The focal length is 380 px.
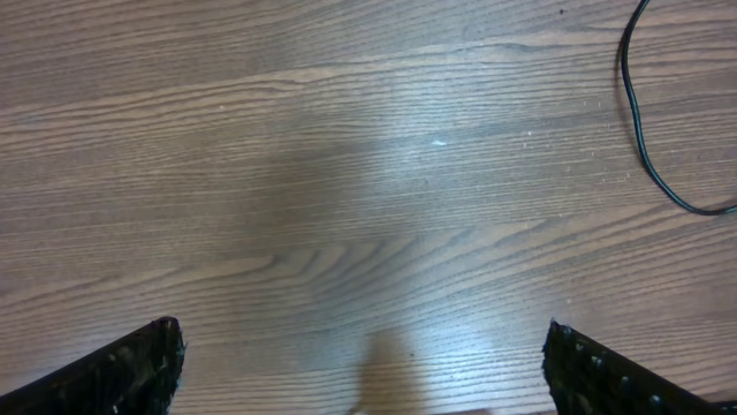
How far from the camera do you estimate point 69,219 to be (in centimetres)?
34.8

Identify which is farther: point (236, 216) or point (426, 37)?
point (236, 216)

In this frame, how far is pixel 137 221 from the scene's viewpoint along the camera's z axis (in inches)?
13.70

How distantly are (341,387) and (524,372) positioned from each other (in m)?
0.181

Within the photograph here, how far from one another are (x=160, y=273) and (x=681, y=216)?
49.0 cm

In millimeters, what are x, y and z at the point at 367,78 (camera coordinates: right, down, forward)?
(-2, -112, 326)

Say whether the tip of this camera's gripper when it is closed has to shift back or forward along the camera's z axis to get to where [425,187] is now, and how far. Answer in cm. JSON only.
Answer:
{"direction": "forward", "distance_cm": 24.5}

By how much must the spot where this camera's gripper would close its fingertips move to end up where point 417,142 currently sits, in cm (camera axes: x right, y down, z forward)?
(4.3, -9.2, 23.9)

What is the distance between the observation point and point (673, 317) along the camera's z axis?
355 mm

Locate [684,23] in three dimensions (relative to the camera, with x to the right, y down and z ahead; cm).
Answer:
(26.9, -15.7, 31.7)

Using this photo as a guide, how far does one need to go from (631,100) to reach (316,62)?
278mm

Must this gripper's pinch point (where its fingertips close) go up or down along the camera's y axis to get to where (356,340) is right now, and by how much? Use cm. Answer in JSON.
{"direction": "down", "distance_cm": 9.5}

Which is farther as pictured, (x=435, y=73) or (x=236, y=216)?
(x=236, y=216)

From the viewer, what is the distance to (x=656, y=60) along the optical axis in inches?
12.64

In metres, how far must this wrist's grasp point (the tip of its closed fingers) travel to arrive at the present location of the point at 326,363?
0.299

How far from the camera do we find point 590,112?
1.077ft

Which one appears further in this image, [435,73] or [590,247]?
[590,247]

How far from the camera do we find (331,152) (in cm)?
33.6

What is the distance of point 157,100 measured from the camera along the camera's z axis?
33.1 cm

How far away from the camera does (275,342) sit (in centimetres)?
36.4

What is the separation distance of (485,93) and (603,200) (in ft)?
0.480

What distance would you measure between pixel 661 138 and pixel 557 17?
0.467ft

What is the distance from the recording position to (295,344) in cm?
36.4

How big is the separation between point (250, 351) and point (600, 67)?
414 mm

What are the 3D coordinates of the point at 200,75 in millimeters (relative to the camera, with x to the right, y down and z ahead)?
(-149, -117, 328)
